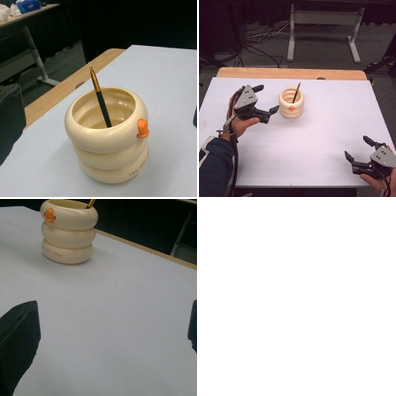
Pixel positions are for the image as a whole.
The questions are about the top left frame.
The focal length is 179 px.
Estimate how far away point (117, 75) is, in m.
0.471
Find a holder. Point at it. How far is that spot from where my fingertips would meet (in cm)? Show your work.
Where the fingertips would meet: at (104, 90), depth ≈ 10.8 cm
Holder: at (107, 143), depth ≈ 18.8 cm
Forward = object depth − fingertip depth = 18.8 − 10.8 = 8.0 cm
Right of the fingertips ≈ 0.6 cm
Down from the fingertips ≈ 5.3 cm
Distance = √(forward² + right² + down²) = √(8.0² + 0.6² + 5.3²) = 9.6 cm
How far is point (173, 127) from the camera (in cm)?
29.8
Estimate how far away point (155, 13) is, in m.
0.967
